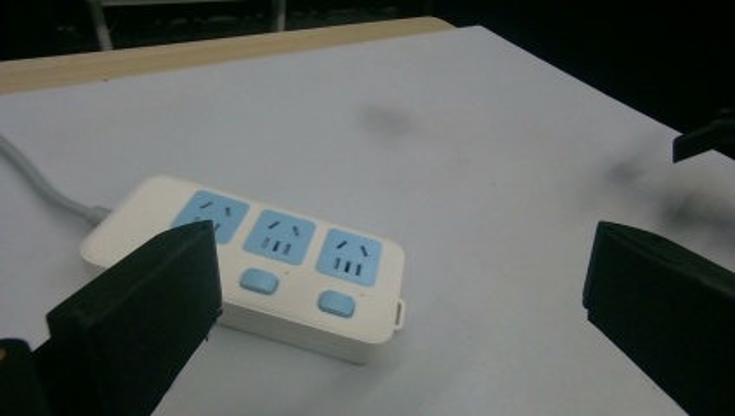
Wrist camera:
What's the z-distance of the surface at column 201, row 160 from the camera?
Somewhere near 288 mm.
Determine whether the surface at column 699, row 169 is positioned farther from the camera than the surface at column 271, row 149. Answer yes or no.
Yes
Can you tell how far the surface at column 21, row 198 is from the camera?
Maybe 231 mm.
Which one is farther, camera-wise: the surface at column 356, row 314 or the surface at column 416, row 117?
The surface at column 416, row 117 is further.
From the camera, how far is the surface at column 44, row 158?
Approximately 257 mm.
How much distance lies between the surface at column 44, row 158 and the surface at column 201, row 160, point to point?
I get 101 mm.
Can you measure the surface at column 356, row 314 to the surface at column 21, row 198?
About 221 mm apart.
